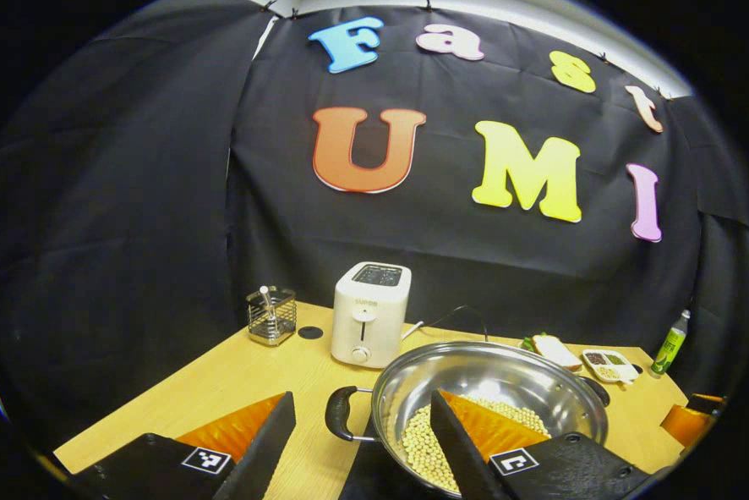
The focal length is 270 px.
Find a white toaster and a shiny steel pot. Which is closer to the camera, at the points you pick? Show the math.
White toaster: at (374, 283), depth ≈ 45.1 cm
Shiny steel pot: at (498, 372), depth ≈ 32.7 cm
Compare the depths: 32.7 < 45.1
Closer to the camera: shiny steel pot
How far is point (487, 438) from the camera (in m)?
0.087
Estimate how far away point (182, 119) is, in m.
0.457
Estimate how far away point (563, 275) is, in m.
0.633
